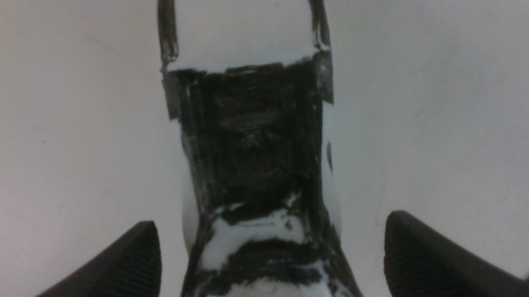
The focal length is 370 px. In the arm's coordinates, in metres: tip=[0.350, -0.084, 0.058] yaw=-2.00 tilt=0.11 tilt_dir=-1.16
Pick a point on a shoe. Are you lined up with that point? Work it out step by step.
Shoe: pixel (257, 165)
Spot straight below the gripper: (271, 199)
Gap right in the picture: about -0.008 m
Gap up in the picture: about 0.034 m
Picture right, in the arm's axes = (cos(yaw), sin(yaw)) = (cos(-2.00), sin(-2.00)) = (-0.416, -0.909)
Picture up, in the arm's axes = (-sin(yaw), cos(yaw)) = (0.909, -0.416)
Move = gap right * picture right + gap up * picture up = -0.008 * (-0.416, -0.909) + 0.034 * (0.909, -0.416) = (0.034, -0.007) m
Goal = tip + move = (0.350, -0.084) + (0.034, -0.007) = (0.384, -0.091) m
Length of the move = sqrt(0.034^2 + (-0.007)^2) = 0.035 m
Lined up (within 0.02 m)? 0.035 >= 0.02, so no
